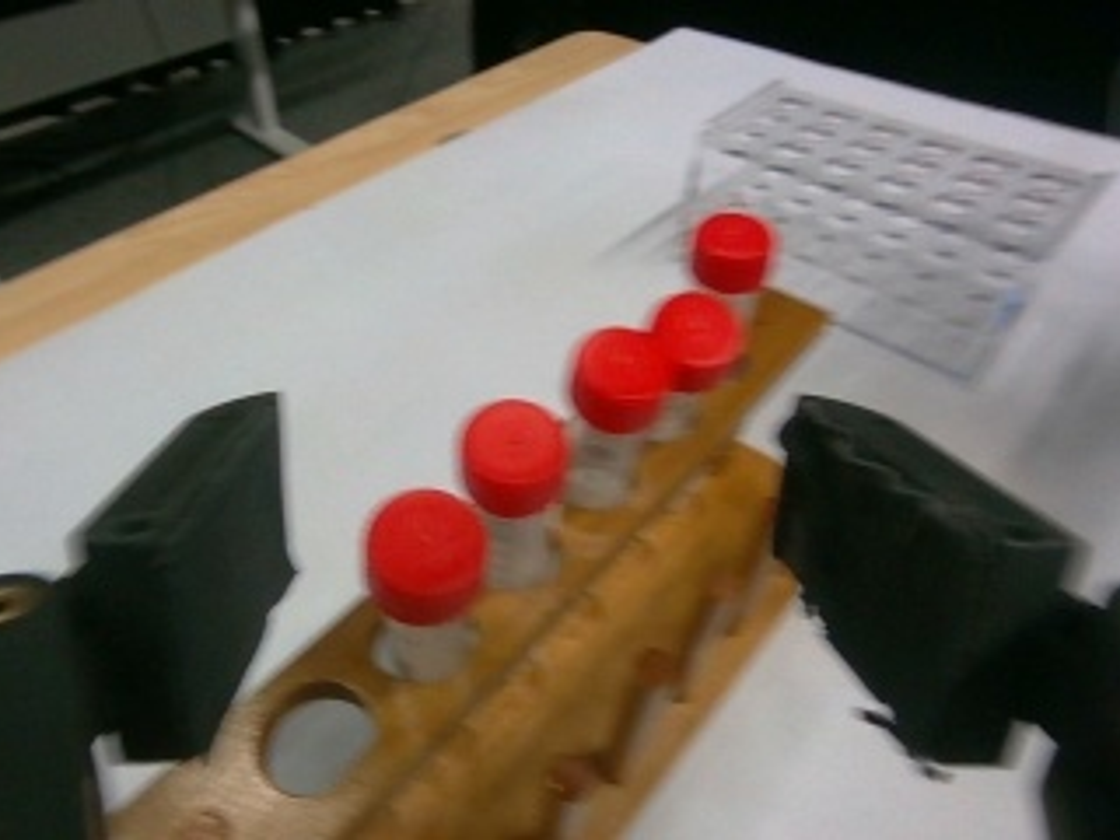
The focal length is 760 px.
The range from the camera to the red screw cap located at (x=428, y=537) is 4.9in.
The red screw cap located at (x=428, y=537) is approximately 0.7in in width.
